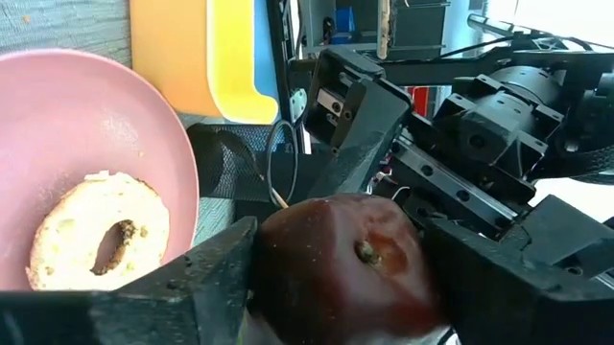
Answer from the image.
- Camera distance of pixel 37,244? Round it.
- 7 inches.
- From the camera's point of view, is pixel 244,244 more than 8 inches away?
- No.
- I'd like the distance from the camera to the toasted bagel near 96,236. Round it.
- 8 inches.
- Find the real distance, not the image one, between pixel 37,244 and pixel 487,121. Round it.
- 10 inches.
- Along the viewing direction, how far away is pixel 487,121? Round it.
- 5 inches.
- Give me the range from the camera to pixel 77,252. Round it.
- 7 inches.
